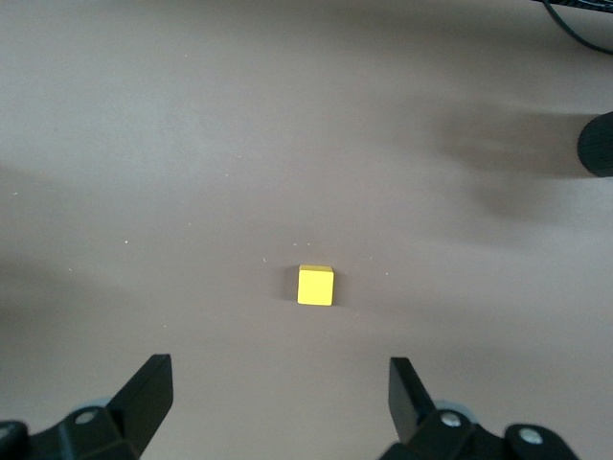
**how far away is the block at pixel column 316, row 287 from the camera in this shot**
Around 21.0 inches.

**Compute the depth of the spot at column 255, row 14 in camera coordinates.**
Around 22.0 inches.

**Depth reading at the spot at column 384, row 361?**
Around 23.5 inches.

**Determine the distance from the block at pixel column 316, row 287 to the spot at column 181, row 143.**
Around 11.9 inches.

